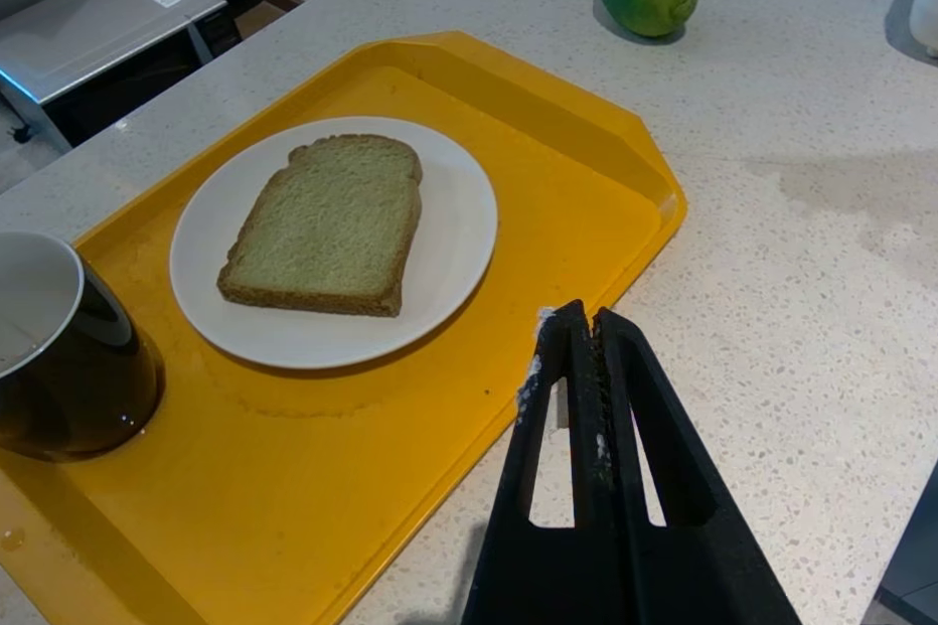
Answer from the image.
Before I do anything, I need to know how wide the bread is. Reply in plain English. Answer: Around 4.0 in, I'd say.
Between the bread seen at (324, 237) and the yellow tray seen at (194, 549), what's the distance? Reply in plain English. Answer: approx 7.3 in
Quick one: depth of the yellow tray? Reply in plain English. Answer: Around 12.8 in.
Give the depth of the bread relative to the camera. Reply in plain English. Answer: Its depth is about 15.5 in.
